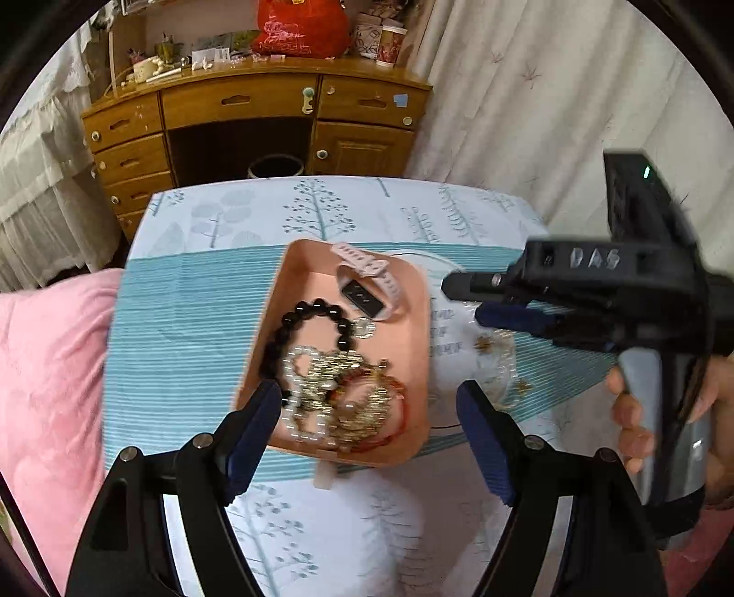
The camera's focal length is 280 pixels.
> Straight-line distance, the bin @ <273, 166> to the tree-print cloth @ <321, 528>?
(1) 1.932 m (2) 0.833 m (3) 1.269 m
(3) 1.269 m
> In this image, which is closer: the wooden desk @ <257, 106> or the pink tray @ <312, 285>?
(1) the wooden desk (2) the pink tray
(2) the pink tray
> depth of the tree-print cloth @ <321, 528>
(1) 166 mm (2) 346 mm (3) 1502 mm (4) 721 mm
(1) 166 mm
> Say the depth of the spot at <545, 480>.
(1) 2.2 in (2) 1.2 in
(1) 2.2 in
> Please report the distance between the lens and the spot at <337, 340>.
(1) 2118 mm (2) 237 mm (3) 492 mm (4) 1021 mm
(2) 237 mm
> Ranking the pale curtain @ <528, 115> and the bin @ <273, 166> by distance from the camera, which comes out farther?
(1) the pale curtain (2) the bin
(2) the bin
